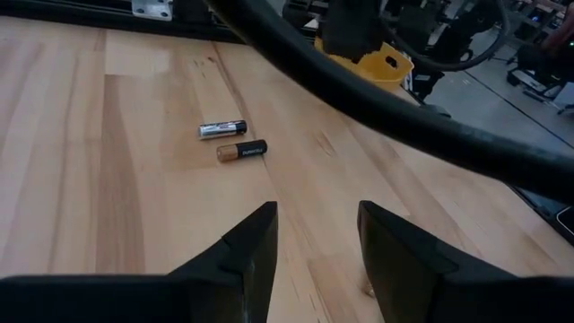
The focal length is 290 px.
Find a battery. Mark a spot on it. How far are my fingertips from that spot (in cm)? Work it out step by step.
Where the fingertips would meet: at (315, 214), depth ≈ 11.0 cm
Battery: at (212, 130), depth ≈ 28.4 cm
Forward = object depth - fingertip depth = 28.4 - 11.0 = 17.4 cm
Right of the fingertips ≈ -8.5 cm
Down from the fingertips ≈ -5.2 cm
Total distance = sqrt(forward^2 + right^2 + down^2) = sqrt(17.4^2 + (-8.5)^2 + (-5.2)^2) = 20.1 cm
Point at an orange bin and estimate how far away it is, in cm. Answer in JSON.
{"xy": [373, 68], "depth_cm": 50.1}
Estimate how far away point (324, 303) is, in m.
0.20
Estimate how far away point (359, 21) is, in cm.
31.9
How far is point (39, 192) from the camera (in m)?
0.20
